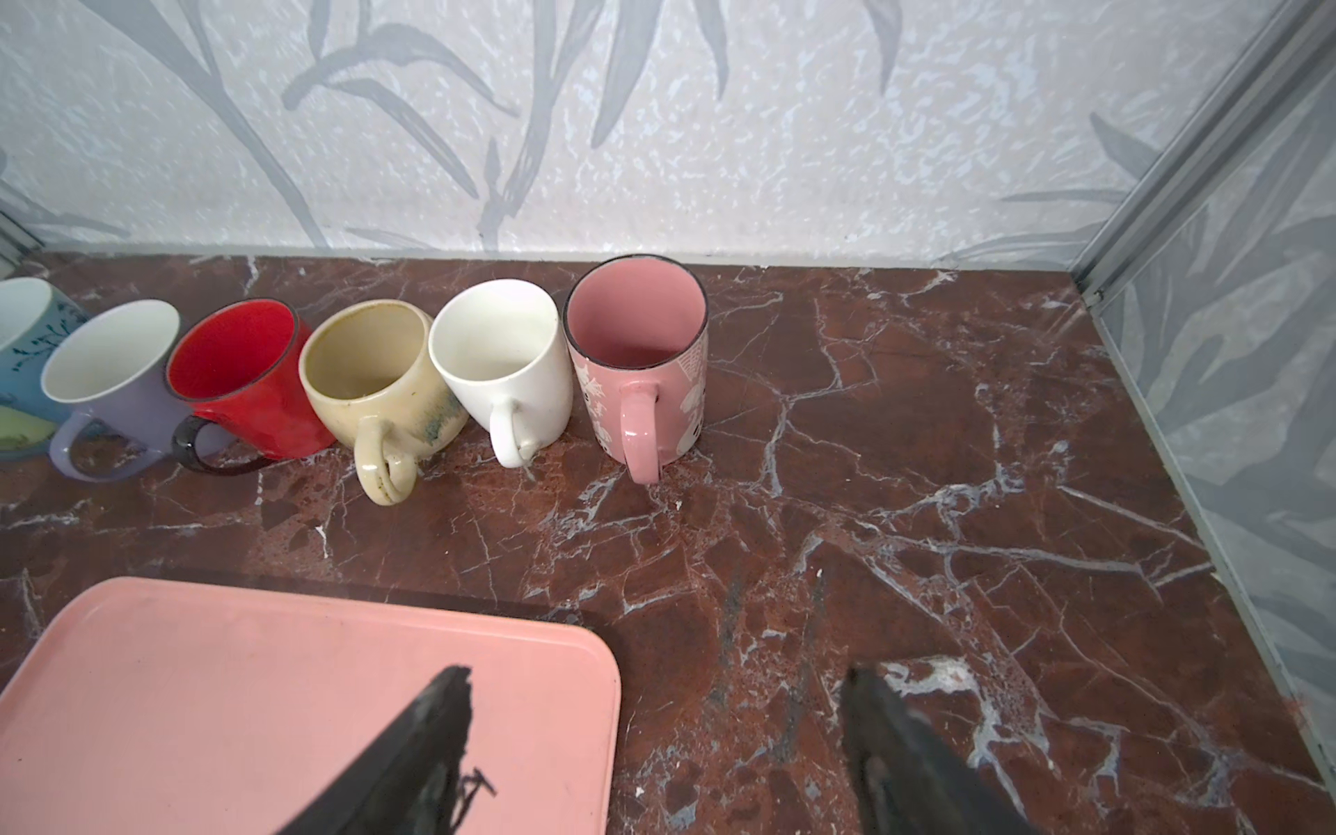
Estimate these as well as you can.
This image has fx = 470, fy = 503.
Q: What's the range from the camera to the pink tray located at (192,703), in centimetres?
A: 28.9 cm
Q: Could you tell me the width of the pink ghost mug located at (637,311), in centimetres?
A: 7.7 cm
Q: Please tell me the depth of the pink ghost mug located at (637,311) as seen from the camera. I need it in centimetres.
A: 32.4 cm
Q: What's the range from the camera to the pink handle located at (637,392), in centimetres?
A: 25.7 cm
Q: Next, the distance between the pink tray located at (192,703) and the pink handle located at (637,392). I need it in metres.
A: 0.329 m
